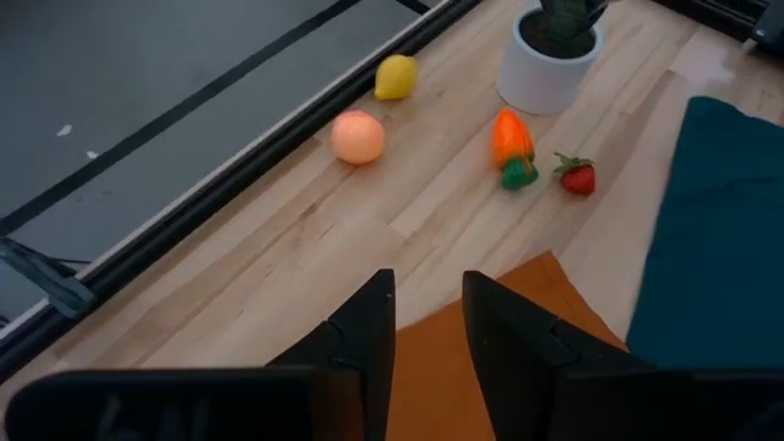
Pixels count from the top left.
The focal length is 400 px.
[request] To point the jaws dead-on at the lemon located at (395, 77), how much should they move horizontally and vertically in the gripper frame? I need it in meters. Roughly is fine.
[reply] 0.01 meters to the left, 0.06 meters up
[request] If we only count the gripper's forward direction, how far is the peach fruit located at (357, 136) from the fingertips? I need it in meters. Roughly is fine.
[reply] 0.29 meters
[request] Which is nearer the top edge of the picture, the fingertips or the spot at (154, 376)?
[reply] The fingertips
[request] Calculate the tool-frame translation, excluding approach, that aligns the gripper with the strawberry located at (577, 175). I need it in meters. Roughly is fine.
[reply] 0.17 meters to the right, 0.03 meters down
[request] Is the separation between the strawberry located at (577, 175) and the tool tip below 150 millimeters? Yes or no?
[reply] No
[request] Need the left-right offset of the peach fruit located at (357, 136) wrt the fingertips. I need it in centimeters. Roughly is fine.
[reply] 5 centimeters to the left
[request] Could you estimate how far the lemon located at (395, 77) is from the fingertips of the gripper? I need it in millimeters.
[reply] 369 millimeters
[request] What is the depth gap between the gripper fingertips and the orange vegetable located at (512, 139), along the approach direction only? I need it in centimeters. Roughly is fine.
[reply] 30 centimeters
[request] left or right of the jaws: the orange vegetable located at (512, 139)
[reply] Right
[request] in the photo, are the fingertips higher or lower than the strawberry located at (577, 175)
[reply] Lower
